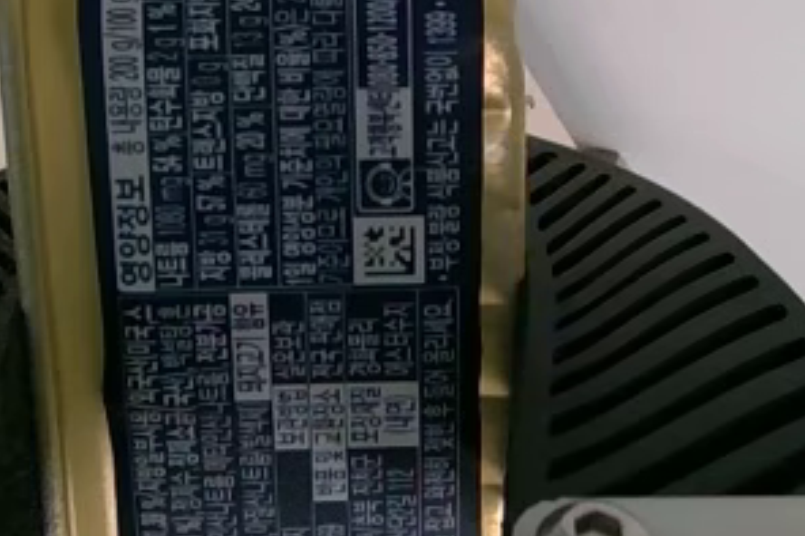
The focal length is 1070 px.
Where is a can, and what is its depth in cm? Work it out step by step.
Position in the image: (297, 289)
Endpoints: (24, 300), (520, 256)
Size in pixels = √((520 − 24)² + (300 − 256)²) = 498 px
Actual size ≈ 4.7 cm
Distance from the camera = focal length × actual size / size in pixels = 1070 × 4.7 / 498 = 10.1 cm
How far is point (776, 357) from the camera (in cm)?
9.2
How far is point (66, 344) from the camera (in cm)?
10.0
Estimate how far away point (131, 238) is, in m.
0.099
